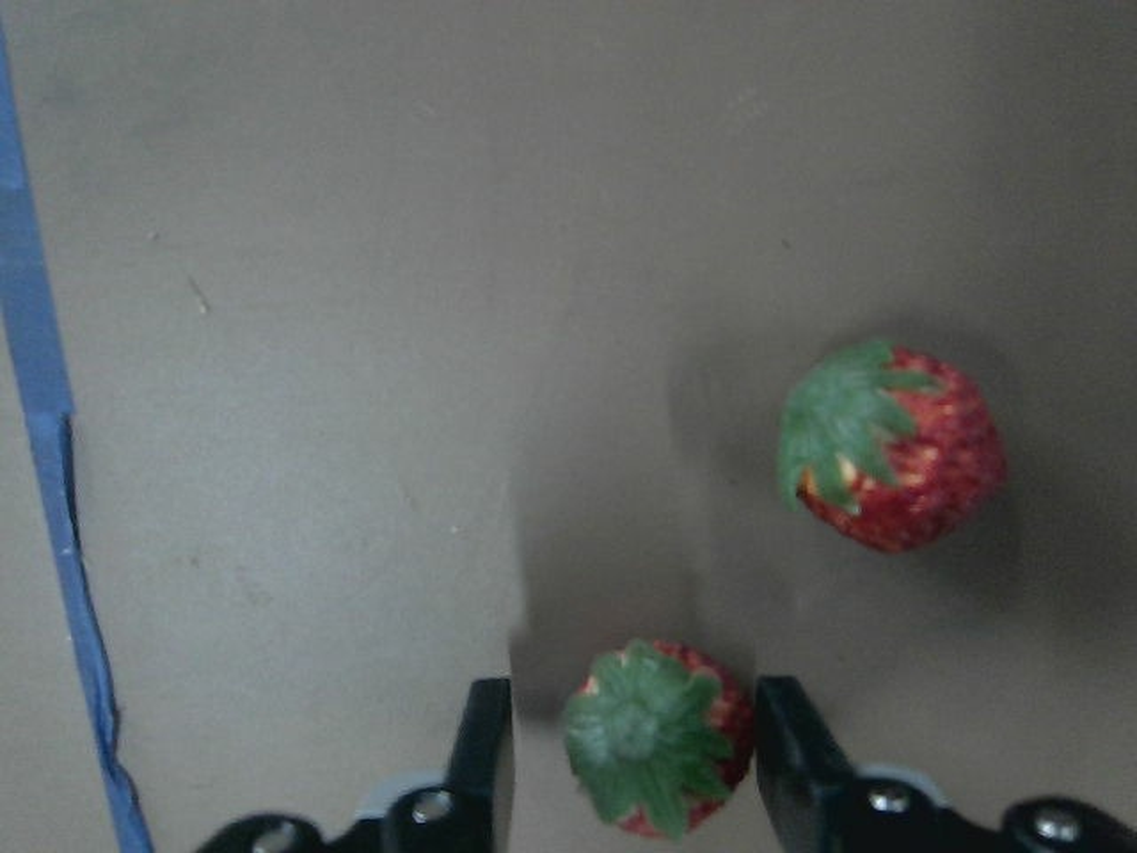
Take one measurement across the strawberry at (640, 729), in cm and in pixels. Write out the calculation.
True span ≈ 2.8 cm
Edges: (580, 690), (732, 788)
Apparent span = √((732 − 580)² + (788 − 690)²) = 181 px
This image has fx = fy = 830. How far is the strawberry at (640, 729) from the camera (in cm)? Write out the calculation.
Distance = focal length × true span / apparent span = 830 × 2.8 / 181 = 12.8 cm
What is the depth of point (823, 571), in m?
0.15
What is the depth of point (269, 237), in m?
0.14
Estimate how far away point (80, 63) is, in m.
0.14
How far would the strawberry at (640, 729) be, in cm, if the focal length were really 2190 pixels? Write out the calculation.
Distance = focal length × true span / apparent span = 2190 × 2.8 / 181 = 33.9 cm
